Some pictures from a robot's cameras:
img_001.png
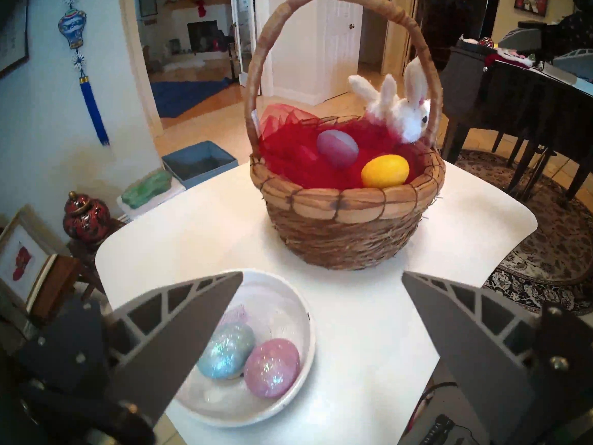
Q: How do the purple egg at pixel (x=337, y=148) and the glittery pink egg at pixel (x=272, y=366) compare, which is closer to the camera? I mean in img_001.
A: glittery pink egg
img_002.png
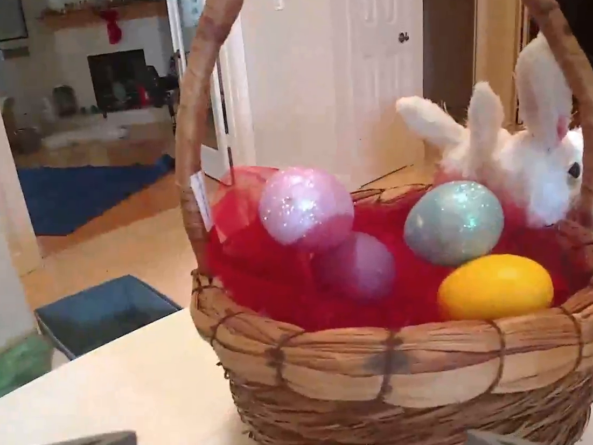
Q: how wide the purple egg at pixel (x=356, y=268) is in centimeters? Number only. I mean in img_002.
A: 3.5
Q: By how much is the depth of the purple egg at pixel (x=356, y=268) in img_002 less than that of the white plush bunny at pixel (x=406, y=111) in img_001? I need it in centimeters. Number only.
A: 4.9
